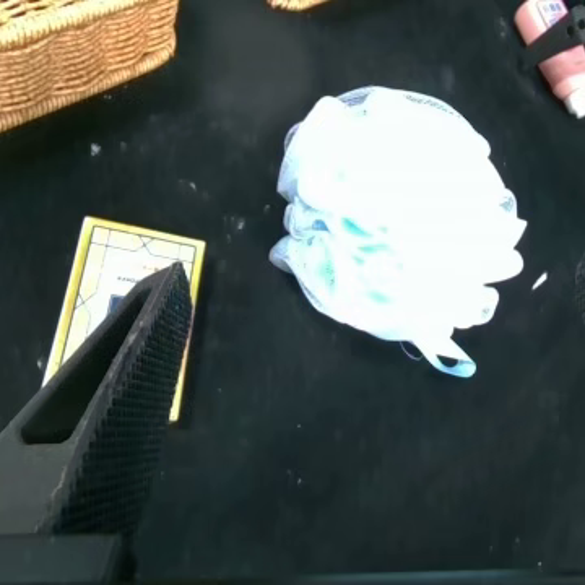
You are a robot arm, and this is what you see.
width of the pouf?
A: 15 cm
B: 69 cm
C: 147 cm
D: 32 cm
A
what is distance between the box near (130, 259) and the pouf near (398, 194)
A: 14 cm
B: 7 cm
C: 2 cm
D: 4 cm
A
